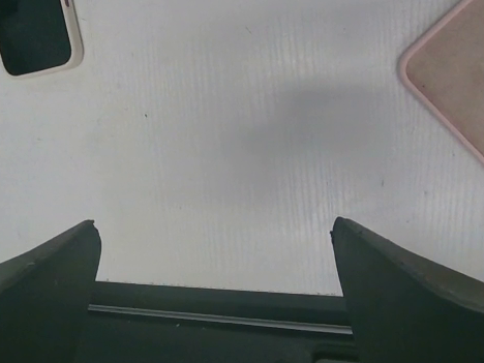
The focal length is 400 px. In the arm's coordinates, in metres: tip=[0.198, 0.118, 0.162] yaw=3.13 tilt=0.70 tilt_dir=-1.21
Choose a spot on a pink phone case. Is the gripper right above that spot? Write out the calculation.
Pink phone case: at (477, 69)
Where the gripper would land: (279, 155)
Error right in the image ≈ 0.117 m
Error up in the image ≈ 0.058 m
Image right, in the arm's axes = (cos(yaw), sin(yaw)) = (cos(3.13), sin(3.13)) = (-1.000, 0.012)
Image up, in the arm's axes = (-sin(yaw), cos(yaw)) = (-0.012, -1.000)
Move = error right * image right + error up * image up = 0.117 * (-1.000, 0.012) + 0.058 * (-0.012, -1.000) = (-0.118, -0.057) m
Goal = tip + move = (0.198, 0.118) + (-0.118, -0.057) = (0.080, 0.061) m
Distance to move = sqrt((-0.118)^2 + (-0.057)^2) = 0.131 m
Lined up (within 0.02 m)? 0.131 >= 0.02, so no
